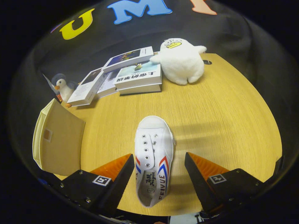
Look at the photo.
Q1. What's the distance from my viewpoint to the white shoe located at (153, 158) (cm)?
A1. Roughly 18.2 cm from the viewpoint.

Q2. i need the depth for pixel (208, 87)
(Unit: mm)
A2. Depth: 302 mm.

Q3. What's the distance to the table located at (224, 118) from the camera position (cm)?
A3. Close to 22.9 cm.

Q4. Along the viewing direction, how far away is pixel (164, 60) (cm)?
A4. 29.9 cm, roughly.

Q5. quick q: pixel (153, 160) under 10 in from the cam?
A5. yes

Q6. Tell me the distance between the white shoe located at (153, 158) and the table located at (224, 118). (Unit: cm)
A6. Best guess: 22.5 cm.

